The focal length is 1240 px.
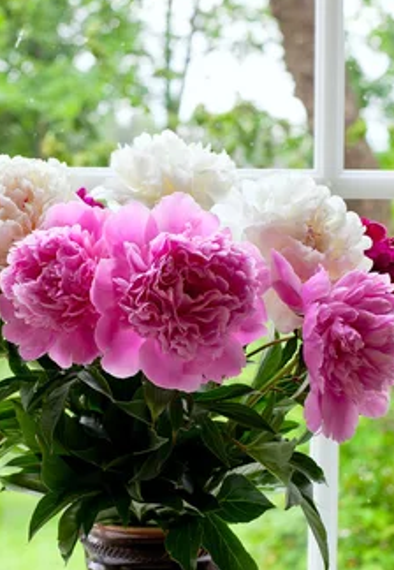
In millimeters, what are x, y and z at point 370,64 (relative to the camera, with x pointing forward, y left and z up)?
(1737, -240, 306)

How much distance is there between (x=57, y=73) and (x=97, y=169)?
10.1 inches

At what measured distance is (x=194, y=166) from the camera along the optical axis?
117 cm

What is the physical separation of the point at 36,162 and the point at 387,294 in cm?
36

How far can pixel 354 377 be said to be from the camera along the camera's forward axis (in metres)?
1.11

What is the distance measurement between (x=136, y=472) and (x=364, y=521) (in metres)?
0.61

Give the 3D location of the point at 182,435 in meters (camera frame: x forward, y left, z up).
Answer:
(1.22, 0.01, -0.15)

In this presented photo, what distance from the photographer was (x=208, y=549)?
120cm

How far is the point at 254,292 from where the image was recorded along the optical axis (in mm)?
1058

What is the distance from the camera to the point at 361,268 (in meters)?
1.16

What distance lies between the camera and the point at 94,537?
127 centimetres

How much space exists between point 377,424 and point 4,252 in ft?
2.67

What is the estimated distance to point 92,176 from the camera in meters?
1.53

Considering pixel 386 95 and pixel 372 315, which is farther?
pixel 386 95

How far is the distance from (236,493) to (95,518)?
141 mm

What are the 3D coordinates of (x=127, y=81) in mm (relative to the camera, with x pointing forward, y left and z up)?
(1722, 96, 281)

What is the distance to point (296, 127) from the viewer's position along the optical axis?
5.58ft

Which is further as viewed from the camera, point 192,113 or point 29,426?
point 192,113

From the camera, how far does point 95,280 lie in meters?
1.07

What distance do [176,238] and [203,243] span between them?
0.02m

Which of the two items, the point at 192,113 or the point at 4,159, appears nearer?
the point at 4,159
